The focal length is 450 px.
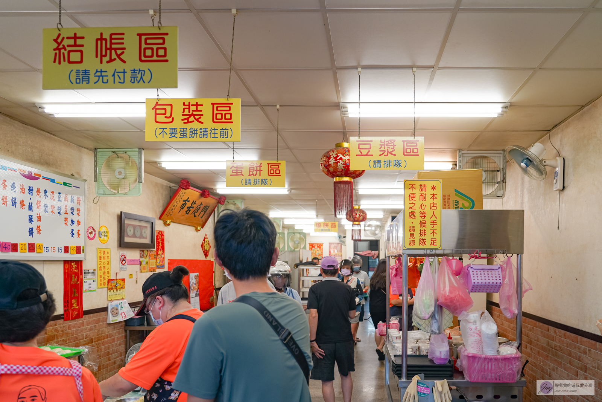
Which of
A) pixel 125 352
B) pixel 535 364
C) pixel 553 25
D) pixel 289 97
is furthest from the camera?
pixel 125 352

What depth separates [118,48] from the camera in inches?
104

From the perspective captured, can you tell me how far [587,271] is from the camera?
4512 millimetres

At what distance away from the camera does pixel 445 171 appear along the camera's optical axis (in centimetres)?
471

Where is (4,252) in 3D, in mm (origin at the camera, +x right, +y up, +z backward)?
(-3009, -527, -4598)

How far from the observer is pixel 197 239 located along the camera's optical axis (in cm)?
1053

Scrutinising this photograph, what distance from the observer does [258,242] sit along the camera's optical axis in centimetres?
138

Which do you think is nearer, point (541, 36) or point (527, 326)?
point (541, 36)

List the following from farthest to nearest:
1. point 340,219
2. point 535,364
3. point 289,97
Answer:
1. point 340,219
2. point 535,364
3. point 289,97

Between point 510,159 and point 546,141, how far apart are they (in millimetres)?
1115

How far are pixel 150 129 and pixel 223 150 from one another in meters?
3.20

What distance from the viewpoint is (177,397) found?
2008 millimetres

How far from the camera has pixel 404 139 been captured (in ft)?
14.2

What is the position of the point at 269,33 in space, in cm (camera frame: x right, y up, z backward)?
(-23, 120, -326)

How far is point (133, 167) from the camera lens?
6.53m

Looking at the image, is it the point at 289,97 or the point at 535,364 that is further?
the point at 535,364

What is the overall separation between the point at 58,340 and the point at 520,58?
5744 mm

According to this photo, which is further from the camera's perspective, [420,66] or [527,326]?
[527,326]

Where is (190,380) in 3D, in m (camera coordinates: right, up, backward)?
(-0.30, -0.48, -1.22)

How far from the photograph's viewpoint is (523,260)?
21.0ft

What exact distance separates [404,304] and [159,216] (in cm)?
630

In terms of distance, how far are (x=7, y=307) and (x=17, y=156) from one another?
427 cm

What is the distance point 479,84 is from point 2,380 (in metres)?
4.11
